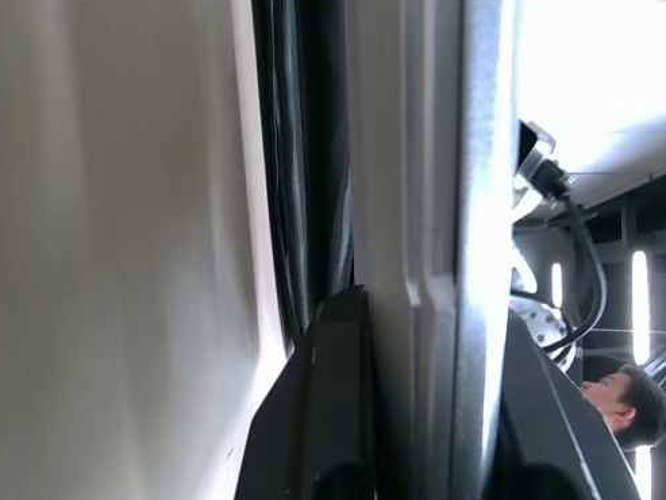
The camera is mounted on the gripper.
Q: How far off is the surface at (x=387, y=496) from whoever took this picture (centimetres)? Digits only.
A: 7.1
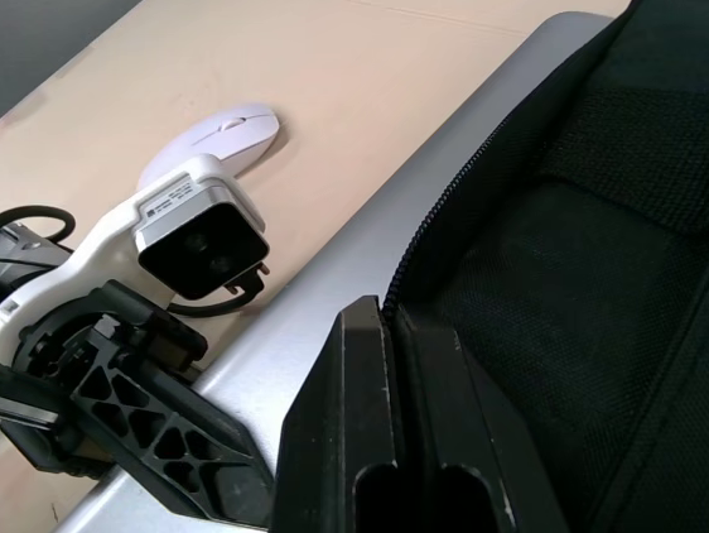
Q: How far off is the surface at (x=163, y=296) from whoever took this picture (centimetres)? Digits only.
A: 19.2
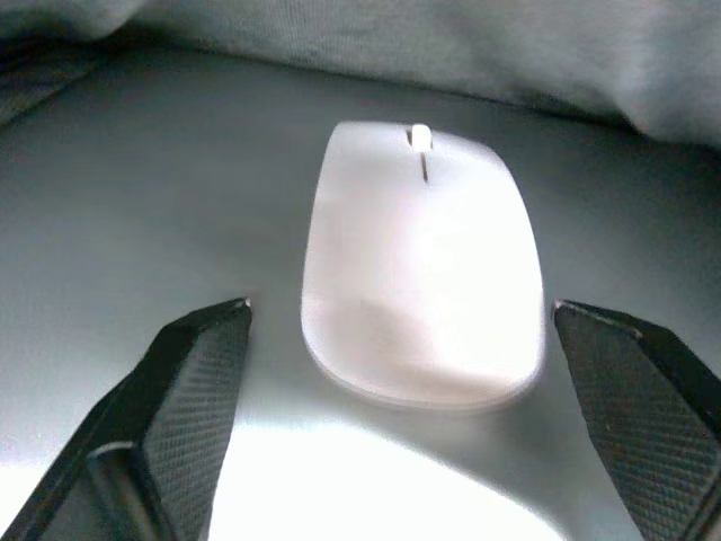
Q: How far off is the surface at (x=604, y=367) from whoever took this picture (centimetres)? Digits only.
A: 8.2
